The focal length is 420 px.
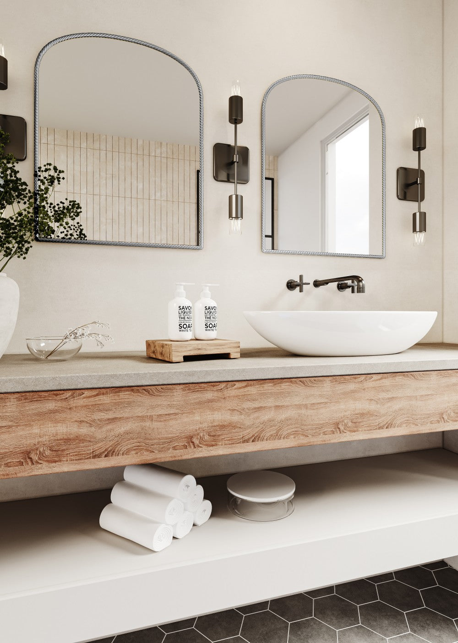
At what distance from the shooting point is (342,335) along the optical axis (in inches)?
49.2

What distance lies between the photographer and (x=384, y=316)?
1256mm

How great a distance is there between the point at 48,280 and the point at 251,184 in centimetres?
85

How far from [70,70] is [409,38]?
1.51 metres

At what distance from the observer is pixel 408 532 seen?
47.1 inches

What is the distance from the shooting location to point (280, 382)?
1.09m

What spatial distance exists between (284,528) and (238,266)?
0.94 m

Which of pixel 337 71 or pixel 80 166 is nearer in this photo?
pixel 80 166

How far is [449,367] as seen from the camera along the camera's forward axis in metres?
1.26

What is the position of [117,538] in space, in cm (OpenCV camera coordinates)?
(-30, 58, 113)

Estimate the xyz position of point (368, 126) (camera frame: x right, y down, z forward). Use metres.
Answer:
(0.62, -0.87, 1.87)

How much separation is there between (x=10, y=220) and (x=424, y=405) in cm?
143

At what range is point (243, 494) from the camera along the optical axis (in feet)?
4.24

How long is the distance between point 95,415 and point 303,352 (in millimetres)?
655

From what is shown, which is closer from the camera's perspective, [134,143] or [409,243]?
[134,143]

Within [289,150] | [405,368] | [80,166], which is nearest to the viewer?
[405,368]

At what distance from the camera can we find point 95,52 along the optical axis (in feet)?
4.88

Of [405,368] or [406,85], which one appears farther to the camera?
[406,85]

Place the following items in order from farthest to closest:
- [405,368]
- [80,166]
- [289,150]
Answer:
[289,150], [80,166], [405,368]

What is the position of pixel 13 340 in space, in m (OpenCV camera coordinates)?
(-0.72, 0.06, 1.40)

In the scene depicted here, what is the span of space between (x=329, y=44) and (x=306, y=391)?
5.08ft

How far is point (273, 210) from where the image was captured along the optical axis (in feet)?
5.59

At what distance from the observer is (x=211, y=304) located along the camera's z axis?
1.28 m
